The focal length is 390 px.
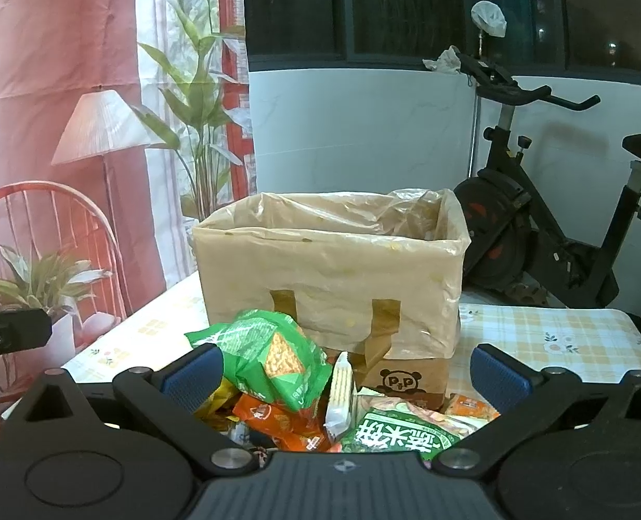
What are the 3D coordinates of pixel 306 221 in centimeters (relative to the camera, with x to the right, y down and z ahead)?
(-2.1, -5.8, 58.1)

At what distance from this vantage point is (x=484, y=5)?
4.785 feet

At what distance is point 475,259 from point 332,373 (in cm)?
133.1

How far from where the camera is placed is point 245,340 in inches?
13.36

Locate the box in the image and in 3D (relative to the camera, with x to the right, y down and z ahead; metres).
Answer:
(330,283), at (0.010, 0.024, 0.394)

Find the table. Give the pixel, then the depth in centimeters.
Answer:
(551, 340), 52.8 centimeters

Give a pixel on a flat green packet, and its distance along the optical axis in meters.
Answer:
(398,435), 0.303 meters

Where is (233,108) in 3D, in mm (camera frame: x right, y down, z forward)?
(-233, -395, 949)

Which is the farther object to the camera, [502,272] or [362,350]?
[502,272]

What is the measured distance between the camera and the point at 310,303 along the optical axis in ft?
1.347

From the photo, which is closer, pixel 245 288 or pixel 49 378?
pixel 49 378

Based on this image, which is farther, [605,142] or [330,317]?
[605,142]

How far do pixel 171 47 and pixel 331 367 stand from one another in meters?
0.744

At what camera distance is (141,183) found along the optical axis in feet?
2.395

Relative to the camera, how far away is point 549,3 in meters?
1.254

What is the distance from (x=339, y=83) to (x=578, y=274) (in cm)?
112.8

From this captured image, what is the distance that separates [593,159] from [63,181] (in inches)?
64.49

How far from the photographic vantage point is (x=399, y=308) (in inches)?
15.07

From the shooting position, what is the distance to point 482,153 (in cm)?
171.1

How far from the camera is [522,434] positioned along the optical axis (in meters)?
0.059
